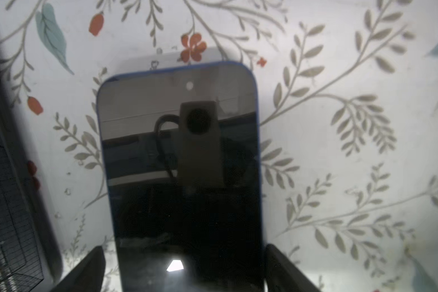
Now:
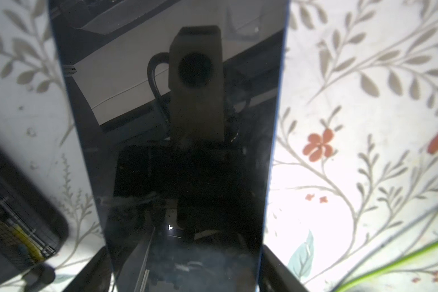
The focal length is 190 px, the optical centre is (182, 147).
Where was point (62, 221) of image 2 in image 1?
[60, 267]
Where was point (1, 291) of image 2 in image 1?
out of view
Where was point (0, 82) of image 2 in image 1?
[63, 153]
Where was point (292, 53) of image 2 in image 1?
[269, 199]
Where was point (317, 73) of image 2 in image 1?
[285, 218]
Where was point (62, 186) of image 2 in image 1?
[72, 238]
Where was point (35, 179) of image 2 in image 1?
[54, 226]
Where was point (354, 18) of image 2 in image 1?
[314, 191]
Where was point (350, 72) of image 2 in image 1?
[310, 225]
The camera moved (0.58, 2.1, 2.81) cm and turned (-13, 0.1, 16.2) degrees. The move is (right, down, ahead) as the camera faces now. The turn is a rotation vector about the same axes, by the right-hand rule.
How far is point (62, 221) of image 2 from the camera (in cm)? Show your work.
Same point in image 1: (60, 267)
Lens distortion: small, but non-square pixels can throw off triangulation
Estimated depth ≈ 9.3 cm
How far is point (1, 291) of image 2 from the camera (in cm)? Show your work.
Same point in image 1: out of view, so can't triangulate
Estimated depth ≈ 11.1 cm
